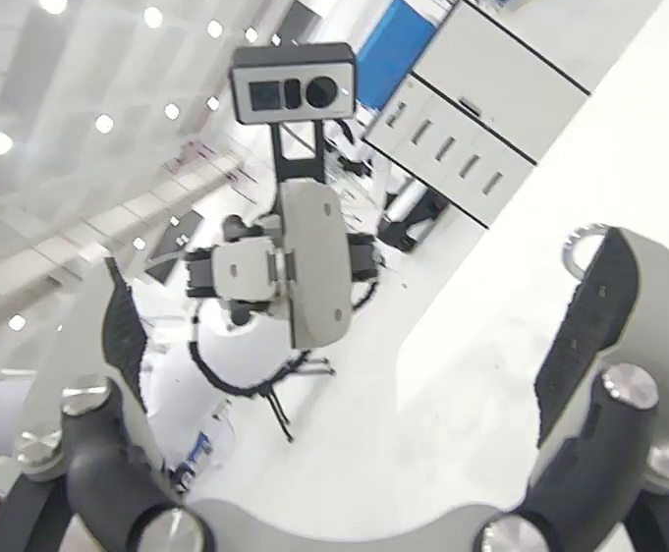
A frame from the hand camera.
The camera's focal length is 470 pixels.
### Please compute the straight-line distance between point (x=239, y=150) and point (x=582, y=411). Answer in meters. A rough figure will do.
8.38 m.

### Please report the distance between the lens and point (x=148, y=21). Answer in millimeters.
5354 mm.

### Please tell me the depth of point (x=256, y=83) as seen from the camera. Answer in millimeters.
253 mm.

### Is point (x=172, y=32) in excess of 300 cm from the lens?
Yes.

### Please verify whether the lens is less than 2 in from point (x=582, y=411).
No.

